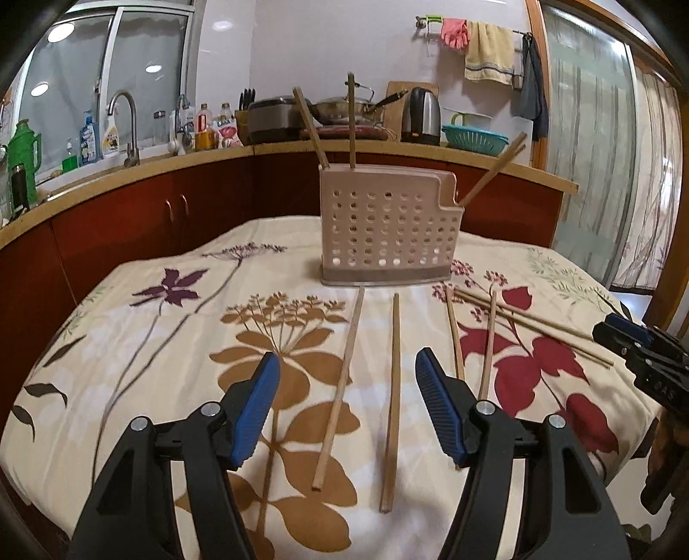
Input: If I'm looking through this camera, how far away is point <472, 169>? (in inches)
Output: Maybe 25.0 in.
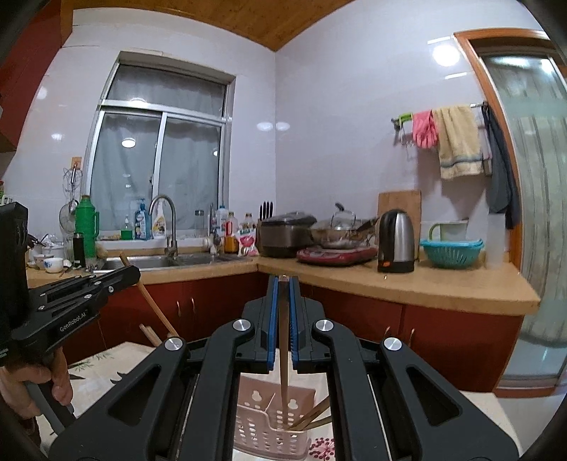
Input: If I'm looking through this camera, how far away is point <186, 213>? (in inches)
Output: Maybe 60.6 in.
